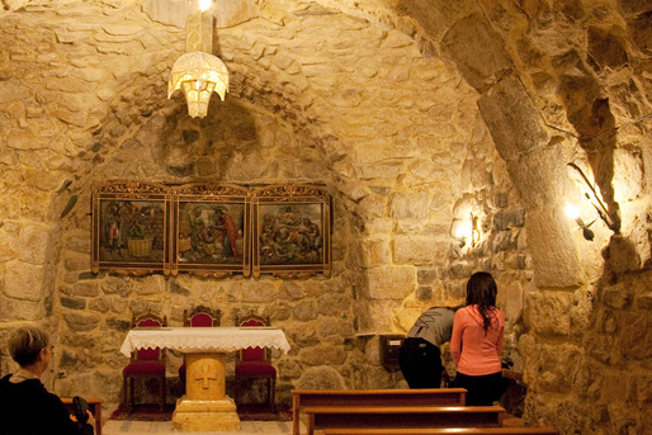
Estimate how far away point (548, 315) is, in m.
3.697
